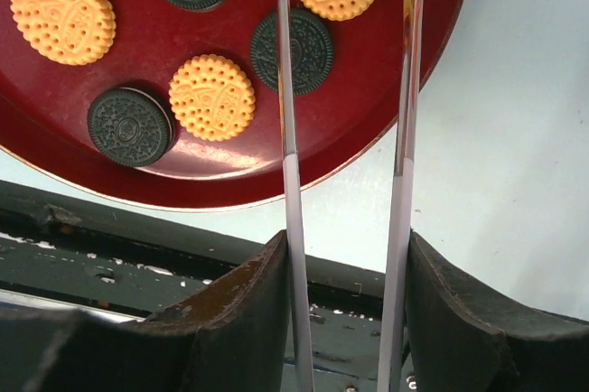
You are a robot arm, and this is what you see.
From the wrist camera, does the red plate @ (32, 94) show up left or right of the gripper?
Left

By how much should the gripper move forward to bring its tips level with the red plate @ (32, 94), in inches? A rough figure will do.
4 in

